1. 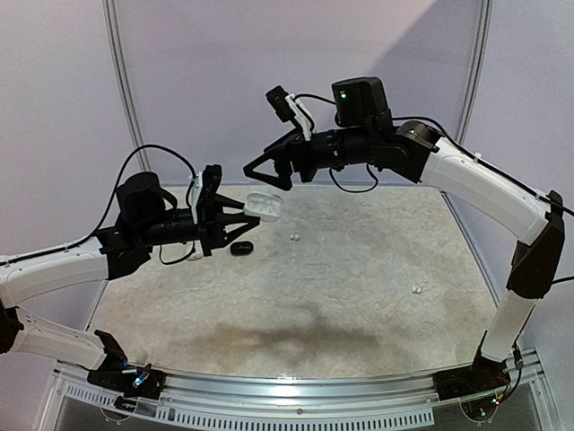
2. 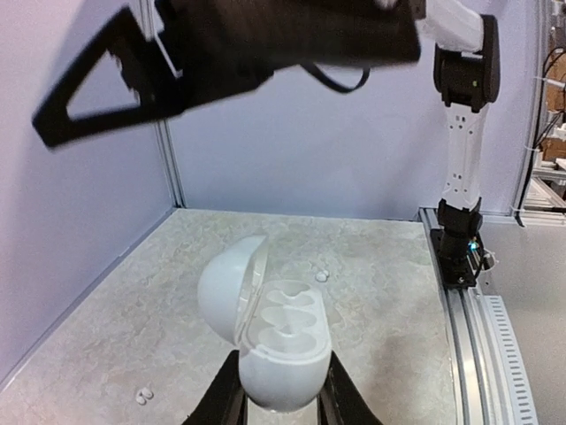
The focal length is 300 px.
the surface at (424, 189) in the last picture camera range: 73.3 centimetres
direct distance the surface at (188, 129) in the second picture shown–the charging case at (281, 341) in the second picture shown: 85.5 centimetres
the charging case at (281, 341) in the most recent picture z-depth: 6.9 centimetres
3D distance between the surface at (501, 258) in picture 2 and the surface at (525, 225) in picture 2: 20.9 centimetres
